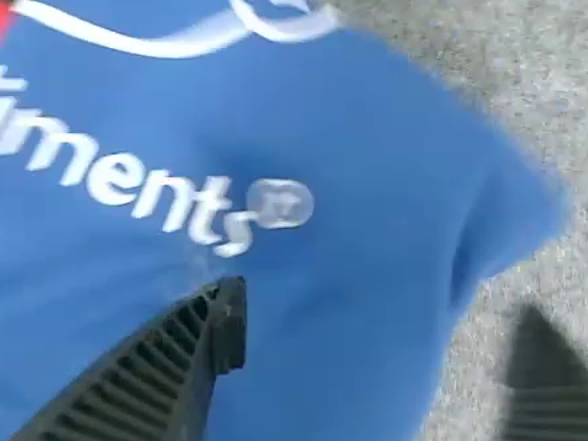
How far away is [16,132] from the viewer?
0.15 meters

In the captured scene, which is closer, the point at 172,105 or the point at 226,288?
the point at 226,288

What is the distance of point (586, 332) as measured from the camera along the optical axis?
0.25 m

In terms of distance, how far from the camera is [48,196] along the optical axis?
0.16m

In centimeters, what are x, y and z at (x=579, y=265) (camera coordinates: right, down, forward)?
(11.8, 1.9, 25.0)

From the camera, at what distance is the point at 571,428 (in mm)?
88

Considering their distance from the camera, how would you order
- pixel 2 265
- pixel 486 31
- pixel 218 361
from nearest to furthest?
1. pixel 218 361
2. pixel 2 265
3. pixel 486 31

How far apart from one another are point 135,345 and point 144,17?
0.10m

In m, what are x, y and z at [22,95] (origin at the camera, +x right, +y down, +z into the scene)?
(-0.070, -0.033, 0.155)

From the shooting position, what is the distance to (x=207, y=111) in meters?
0.16

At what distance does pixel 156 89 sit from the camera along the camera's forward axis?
0.531ft

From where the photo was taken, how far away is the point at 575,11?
24.6 cm

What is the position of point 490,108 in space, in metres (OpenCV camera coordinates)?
(0.077, -0.044, 0.236)

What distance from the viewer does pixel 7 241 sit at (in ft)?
0.51

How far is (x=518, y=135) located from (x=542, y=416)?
17.0 cm

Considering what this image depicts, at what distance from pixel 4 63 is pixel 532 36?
194mm

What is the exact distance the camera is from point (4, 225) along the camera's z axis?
0.15 m

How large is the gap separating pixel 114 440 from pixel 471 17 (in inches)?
8.17

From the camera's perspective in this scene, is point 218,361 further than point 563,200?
No

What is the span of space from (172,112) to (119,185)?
0.080 ft

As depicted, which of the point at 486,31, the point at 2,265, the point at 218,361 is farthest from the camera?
the point at 486,31

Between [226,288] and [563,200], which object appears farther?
[563,200]

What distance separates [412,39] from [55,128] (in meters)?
0.14
